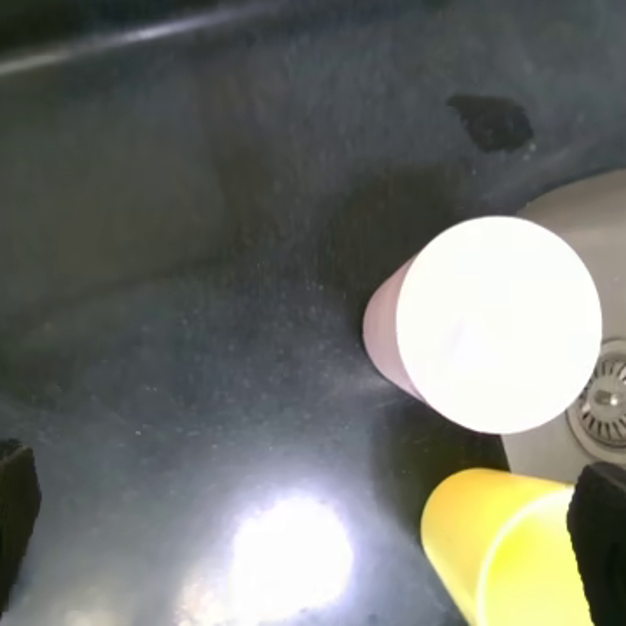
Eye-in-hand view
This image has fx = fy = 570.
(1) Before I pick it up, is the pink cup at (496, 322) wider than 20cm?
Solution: no
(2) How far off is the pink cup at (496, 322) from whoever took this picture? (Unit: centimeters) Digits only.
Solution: 19.6
